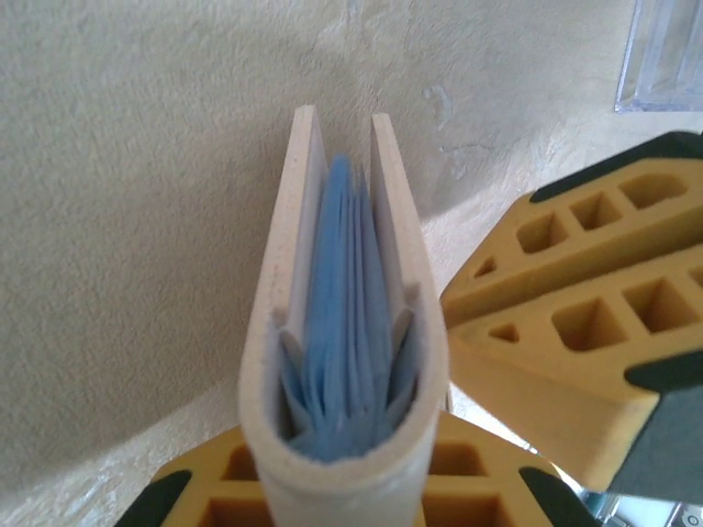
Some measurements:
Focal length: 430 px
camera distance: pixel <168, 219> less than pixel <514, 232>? Yes
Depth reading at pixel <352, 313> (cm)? 6.3 cm
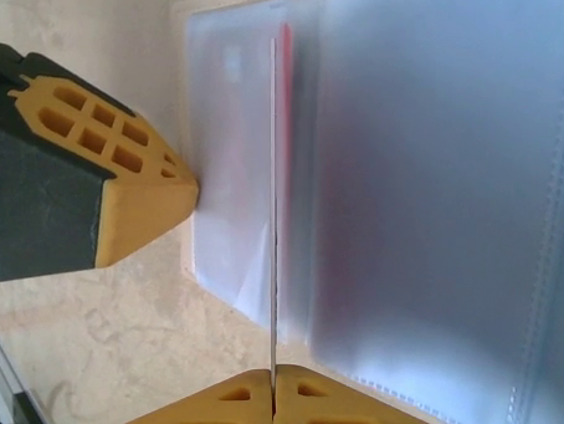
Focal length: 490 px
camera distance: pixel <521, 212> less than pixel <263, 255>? Yes
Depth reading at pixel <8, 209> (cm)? 14.1 cm
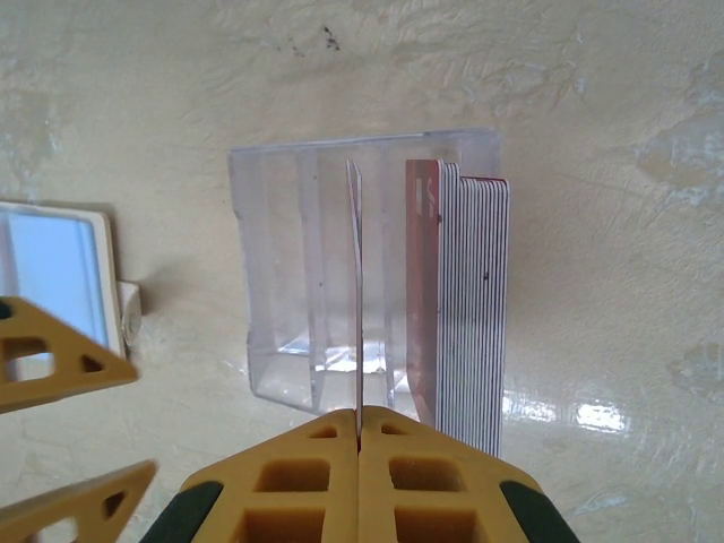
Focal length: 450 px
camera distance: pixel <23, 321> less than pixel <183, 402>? Yes
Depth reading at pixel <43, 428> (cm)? 32.6 cm
